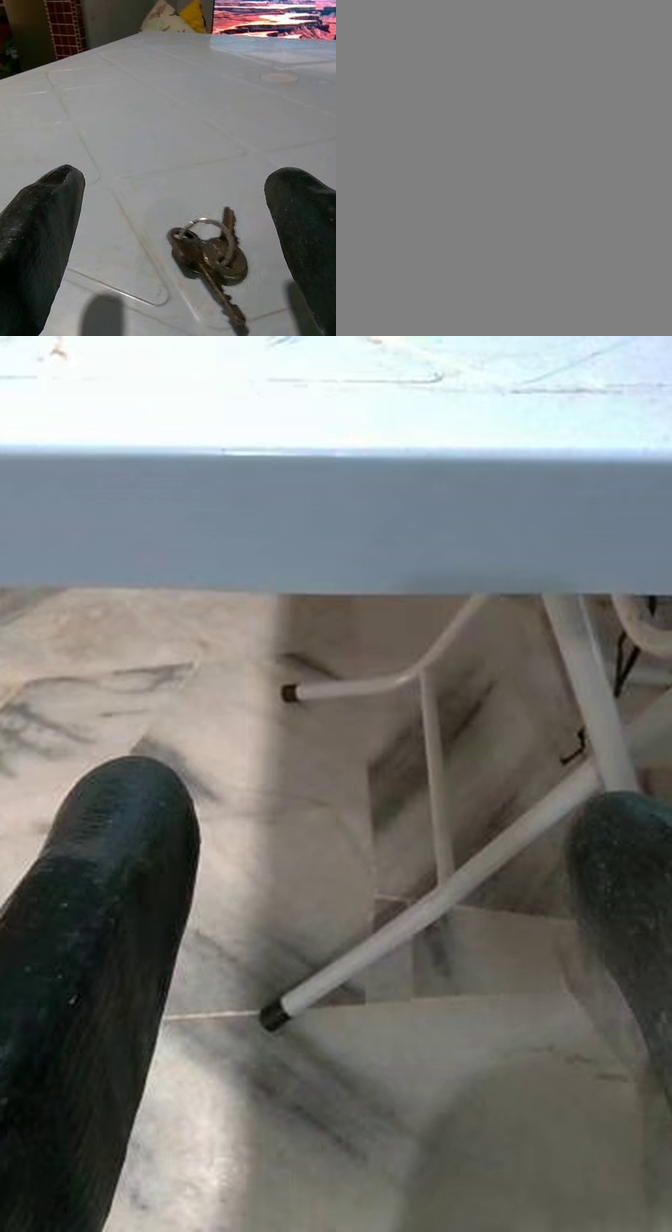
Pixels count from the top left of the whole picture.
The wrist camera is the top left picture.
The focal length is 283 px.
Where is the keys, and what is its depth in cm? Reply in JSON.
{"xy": [210, 255], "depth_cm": 13.1}
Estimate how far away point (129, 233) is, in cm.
15.0
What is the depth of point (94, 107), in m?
0.308
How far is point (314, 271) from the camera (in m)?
0.072
